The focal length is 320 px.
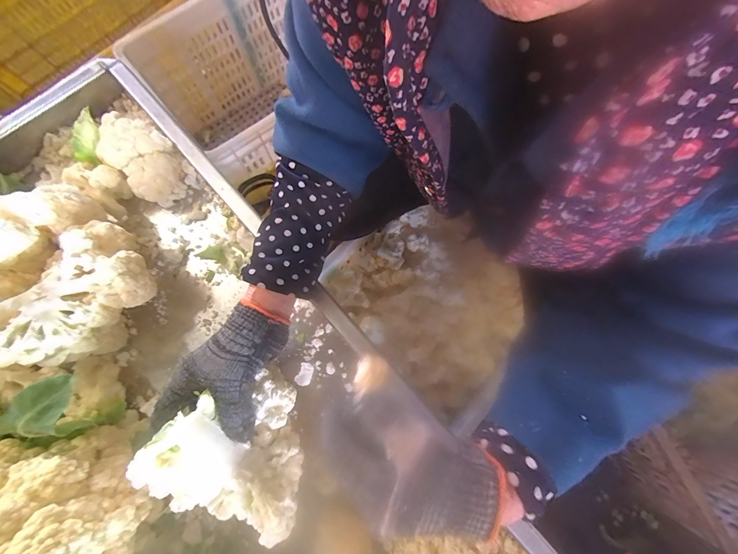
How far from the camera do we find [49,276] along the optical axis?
344 mm

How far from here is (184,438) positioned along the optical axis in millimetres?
261

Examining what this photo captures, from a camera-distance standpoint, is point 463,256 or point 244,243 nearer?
point 244,243

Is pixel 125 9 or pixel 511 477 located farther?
pixel 125 9

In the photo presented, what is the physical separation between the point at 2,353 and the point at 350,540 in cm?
37.2

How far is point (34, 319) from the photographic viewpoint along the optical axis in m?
0.32

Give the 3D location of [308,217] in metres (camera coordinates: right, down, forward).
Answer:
(-0.063, -0.061, 0.333)

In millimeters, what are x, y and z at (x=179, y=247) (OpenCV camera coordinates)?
(-261, -41, 443)

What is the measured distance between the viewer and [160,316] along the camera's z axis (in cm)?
42.6

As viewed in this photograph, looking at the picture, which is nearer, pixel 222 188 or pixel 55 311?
pixel 55 311

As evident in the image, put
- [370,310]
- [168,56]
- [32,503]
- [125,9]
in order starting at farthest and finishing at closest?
[125,9]
[168,56]
[370,310]
[32,503]

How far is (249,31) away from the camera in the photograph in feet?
2.75

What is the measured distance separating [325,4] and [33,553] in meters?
0.40

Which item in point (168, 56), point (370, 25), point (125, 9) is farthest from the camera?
point (125, 9)

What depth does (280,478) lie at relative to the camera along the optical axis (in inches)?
11.33

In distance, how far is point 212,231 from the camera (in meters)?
0.45

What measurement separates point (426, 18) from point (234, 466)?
0.34 metres

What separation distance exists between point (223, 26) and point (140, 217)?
62.0cm

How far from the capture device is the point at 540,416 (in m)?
0.24

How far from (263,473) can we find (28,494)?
17.2 centimetres

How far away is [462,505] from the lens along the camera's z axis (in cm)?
20.5

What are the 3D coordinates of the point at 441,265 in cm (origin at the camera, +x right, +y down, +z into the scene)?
(13.2, -2.0, 58.5)

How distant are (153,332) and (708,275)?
0.56m
